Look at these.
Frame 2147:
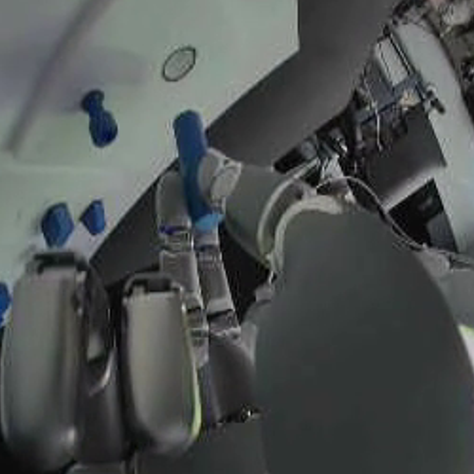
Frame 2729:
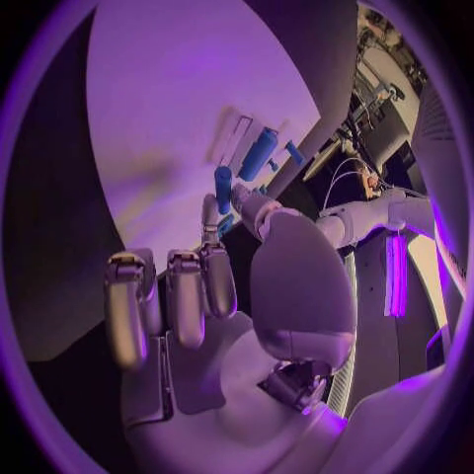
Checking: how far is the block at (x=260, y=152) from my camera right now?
Somewhere near 5.6 inches.
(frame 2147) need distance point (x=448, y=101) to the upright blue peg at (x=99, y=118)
My estimate is 122.9 inches.
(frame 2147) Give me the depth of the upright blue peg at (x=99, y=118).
The depth is 4.3 inches.
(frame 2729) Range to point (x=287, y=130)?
Approximately 7.7 inches.
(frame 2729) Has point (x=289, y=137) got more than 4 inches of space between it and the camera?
Yes.
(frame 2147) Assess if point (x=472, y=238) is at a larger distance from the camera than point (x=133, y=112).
Yes.
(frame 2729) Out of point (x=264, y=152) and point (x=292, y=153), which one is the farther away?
That's point (x=292, y=153).
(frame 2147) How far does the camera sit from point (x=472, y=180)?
Around 78.3 inches.
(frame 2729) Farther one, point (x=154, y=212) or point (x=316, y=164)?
Point (x=316, y=164) is further away.
